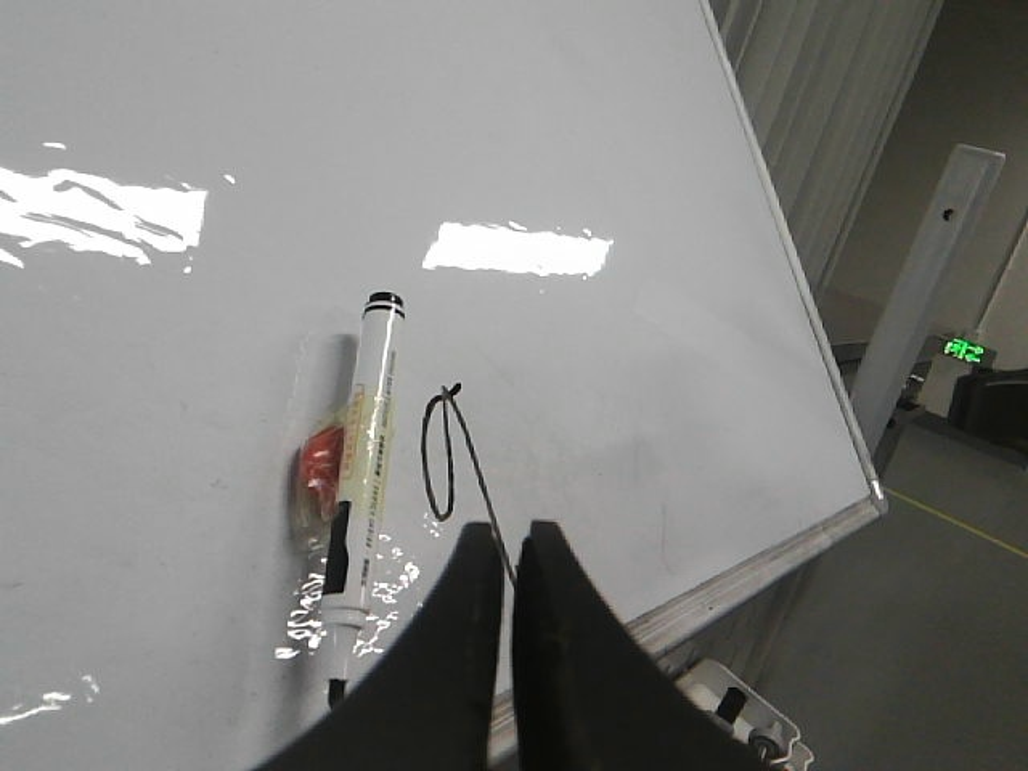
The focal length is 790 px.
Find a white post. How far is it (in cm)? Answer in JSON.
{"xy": [924, 289], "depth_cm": 67.5}
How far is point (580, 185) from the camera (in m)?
0.470
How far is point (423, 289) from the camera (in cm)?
33.9
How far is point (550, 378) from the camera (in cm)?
39.0
